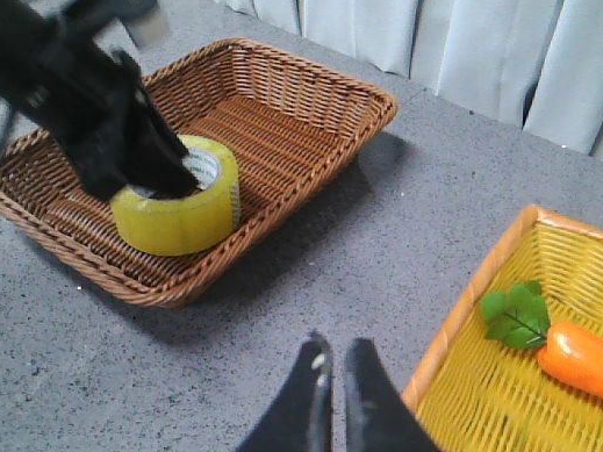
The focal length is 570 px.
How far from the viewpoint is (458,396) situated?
0.367m

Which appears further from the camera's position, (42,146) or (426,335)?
(42,146)

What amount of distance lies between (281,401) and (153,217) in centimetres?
38.3

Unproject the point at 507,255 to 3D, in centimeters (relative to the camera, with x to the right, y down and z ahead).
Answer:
(15.3, 2.2, 41.7)

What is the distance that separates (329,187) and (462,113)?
21.2 centimetres

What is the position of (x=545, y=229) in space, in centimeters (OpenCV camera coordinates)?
(19.4, 0.3, 44.5)

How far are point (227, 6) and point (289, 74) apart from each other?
305 millimetres

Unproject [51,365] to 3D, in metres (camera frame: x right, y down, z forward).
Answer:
(-0.181, 0.101, 0.426)

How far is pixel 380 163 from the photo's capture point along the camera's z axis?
1.959 feet

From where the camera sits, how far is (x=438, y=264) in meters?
0.495

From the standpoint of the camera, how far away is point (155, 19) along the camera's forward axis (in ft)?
1.119

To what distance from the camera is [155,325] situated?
0.450 metres

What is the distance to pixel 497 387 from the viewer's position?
396mm

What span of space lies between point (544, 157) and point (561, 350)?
0.938ft

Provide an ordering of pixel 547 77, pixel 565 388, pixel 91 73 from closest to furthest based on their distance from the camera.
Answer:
pixel 91 73
pixel 565 388
pixel 547 77

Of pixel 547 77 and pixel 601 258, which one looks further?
pixel 547 77

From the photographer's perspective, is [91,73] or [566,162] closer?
[91,73]

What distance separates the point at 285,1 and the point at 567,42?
1.265 feet

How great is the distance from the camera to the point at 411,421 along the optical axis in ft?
0.267

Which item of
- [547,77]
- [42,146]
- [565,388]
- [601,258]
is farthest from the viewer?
[547,77]

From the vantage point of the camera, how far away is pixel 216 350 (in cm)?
43.3

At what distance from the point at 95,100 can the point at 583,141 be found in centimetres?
49.9

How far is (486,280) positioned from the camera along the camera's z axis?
0.396 m
